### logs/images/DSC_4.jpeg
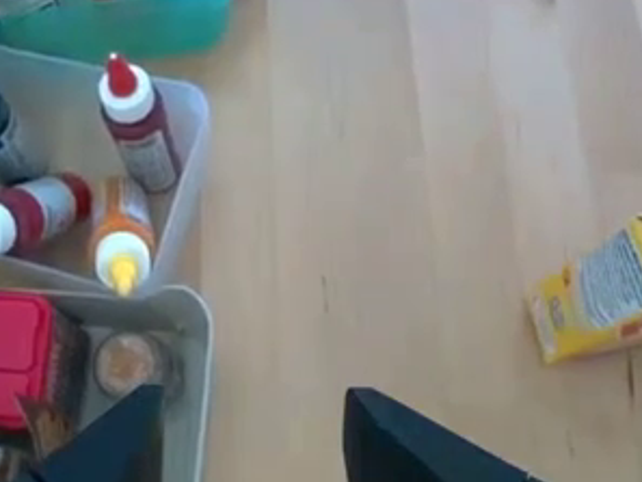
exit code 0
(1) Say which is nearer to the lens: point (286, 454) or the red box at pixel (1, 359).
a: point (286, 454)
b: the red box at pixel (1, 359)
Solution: b
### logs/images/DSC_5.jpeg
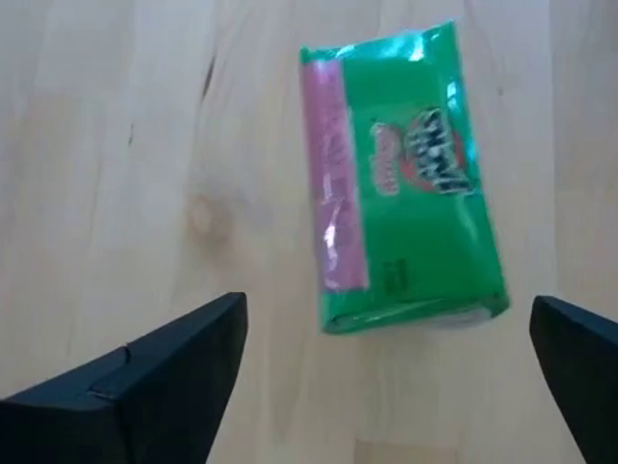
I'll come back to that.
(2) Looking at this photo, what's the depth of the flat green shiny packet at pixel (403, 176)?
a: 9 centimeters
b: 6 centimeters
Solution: a
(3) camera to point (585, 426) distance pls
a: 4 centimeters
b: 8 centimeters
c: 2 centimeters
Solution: b
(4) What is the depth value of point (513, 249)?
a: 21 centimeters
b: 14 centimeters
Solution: a
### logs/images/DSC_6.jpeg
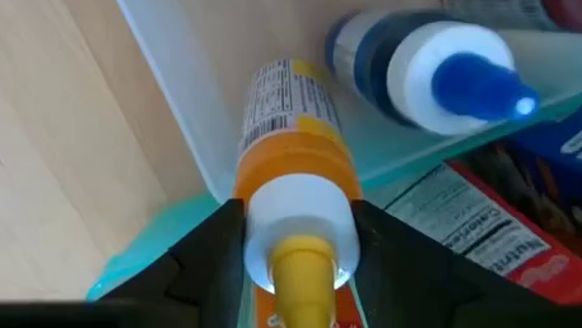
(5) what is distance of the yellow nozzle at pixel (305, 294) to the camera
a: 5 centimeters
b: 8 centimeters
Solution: b
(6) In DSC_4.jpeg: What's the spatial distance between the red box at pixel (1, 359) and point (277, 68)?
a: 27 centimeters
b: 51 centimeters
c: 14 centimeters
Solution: a
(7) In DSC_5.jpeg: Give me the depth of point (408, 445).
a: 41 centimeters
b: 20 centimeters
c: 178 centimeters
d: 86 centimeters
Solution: b
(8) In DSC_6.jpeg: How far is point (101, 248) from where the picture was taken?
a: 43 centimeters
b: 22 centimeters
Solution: b
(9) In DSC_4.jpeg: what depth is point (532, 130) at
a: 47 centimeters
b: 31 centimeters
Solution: a
